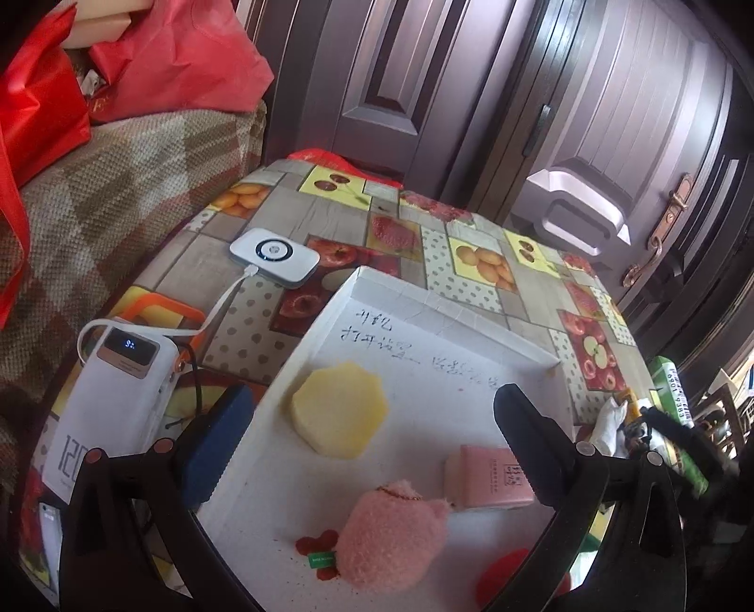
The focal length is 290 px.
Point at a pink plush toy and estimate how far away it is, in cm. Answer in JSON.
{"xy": [391, 535], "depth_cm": 12.5}
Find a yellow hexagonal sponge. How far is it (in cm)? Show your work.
Position in the image: (338, 414)
Endpoints: (302, 383), (376, 433)
Size in pixels = sqrt((376 - 302)^2 + (433 - 383)^2) = 89 px
Real size: about 6.3 cm
Distance = focal length * real size / size in pixels = 290 * 6.3 / 89 = 20.5 cm
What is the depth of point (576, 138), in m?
0.57
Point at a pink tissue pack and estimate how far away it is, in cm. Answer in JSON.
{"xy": [490, 476], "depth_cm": 17.5}
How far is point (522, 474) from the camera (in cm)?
18.0
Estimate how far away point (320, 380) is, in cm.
20.3
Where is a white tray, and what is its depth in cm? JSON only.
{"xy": [471, 325], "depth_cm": 28.8}
